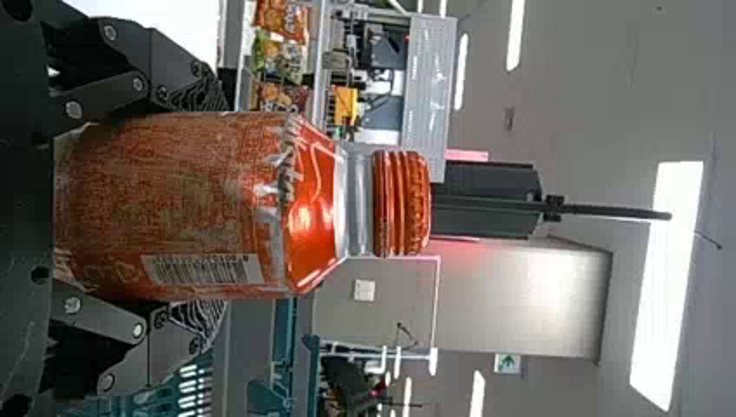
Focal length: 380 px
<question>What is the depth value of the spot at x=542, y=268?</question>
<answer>93.5 inches</answer>
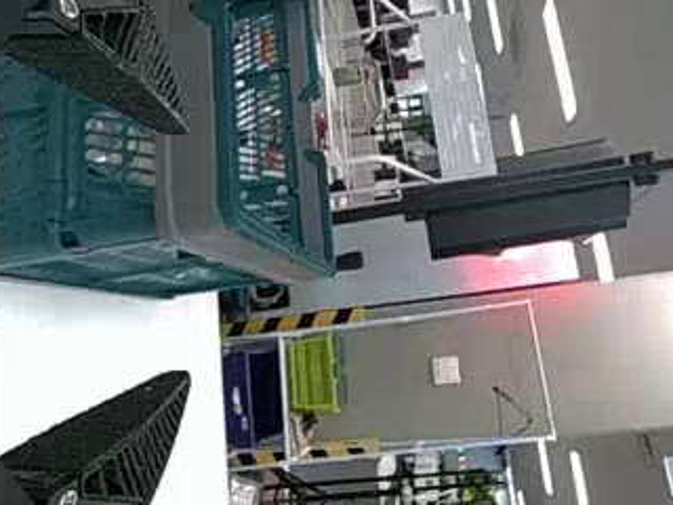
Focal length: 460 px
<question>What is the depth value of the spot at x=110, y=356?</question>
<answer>21.4 inches</answer>
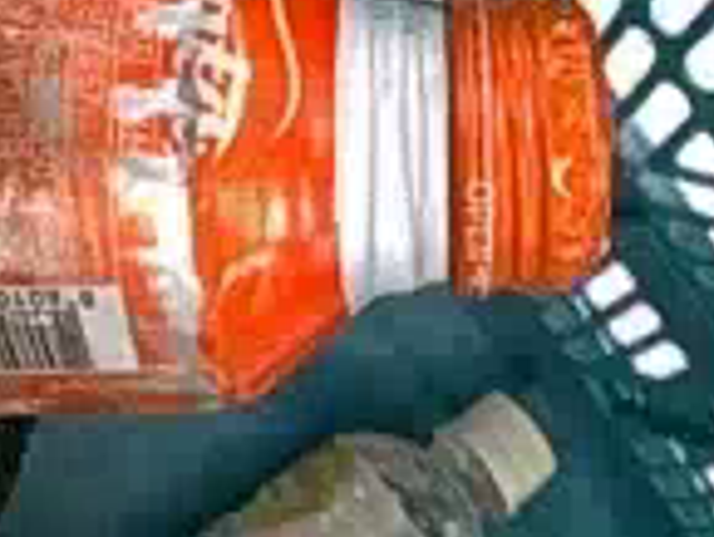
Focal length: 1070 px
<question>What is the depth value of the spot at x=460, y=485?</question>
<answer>12.1 inches</answer>
